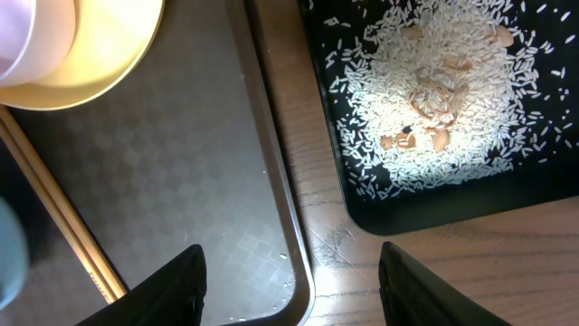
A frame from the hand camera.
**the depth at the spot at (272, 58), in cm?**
Approx. 20.9 cm

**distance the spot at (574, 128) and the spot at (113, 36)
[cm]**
Approx. 33.3 cm

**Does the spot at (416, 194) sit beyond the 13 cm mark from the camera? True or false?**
True

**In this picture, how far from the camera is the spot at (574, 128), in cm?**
Approx. 20.6 cm

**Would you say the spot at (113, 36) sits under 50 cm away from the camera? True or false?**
True

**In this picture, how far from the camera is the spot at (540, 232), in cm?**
Approx. 22.4 cm

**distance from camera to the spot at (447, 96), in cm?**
Approx. 20.2 cm

